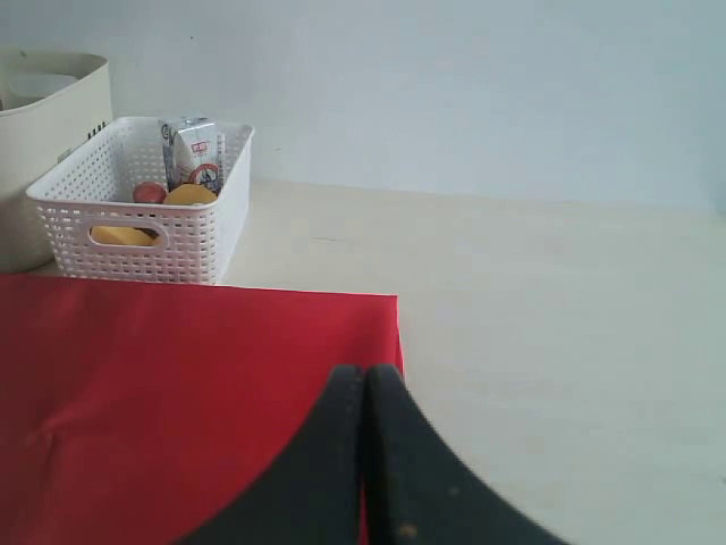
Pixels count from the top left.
camera-to-point at 644,349 distance:
45 cm.
dist the point at 681,214 to the point at 644,349:
31 cm.
deeper of the point at 251,517 and the point at 681,214:
The point at 681,214.
est. distance the point at 456,287 to the point at 686,436:
21 cm.
sensor-to-point at 52,459 distance:
32 cm.
camera-nearest of the point at 456,287 and the point at 686,436:
The point at 686,436.
the point at 52,459 / the point at 251,517 distance:
32 cm.
measured depth of the point at 499,223:
63 cm.
